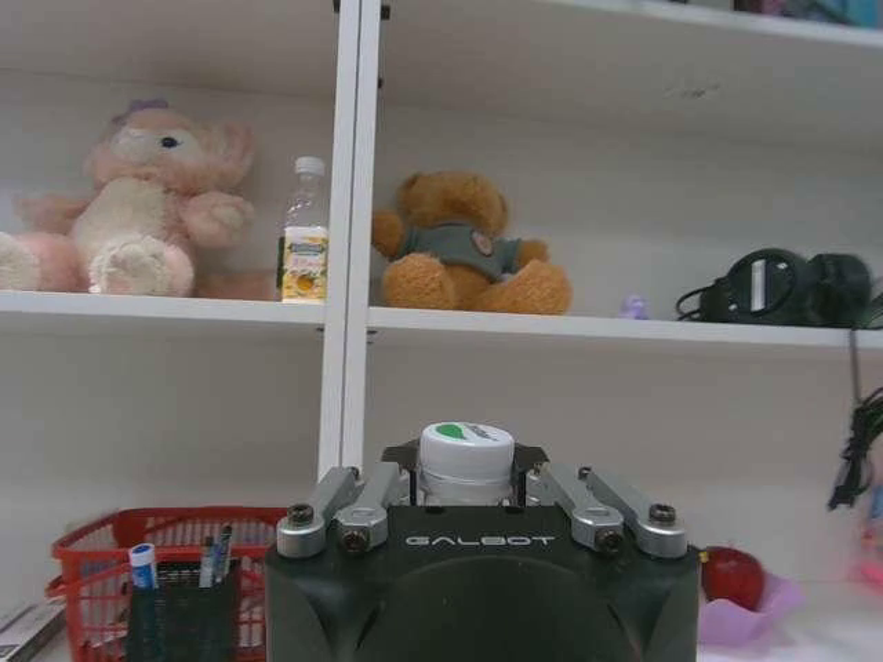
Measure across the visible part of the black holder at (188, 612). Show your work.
True size ≈ 8.0 cm
Edge pixels: (130, 612), (236, 612)
Size in the image = 236 - 130 = 106 px
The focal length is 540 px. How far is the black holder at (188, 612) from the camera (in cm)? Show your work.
Depth = focal length * true size / size in the image = 540 * 8.0 / 106 = 40.8 cm
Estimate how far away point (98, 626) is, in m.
0.497
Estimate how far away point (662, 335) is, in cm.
53.4
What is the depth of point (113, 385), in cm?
67.6
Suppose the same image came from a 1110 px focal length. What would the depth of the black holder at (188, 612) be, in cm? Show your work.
Depth = focal length * true size / size in the image = 1110 * 8.0 / 106 = 83.8 cm
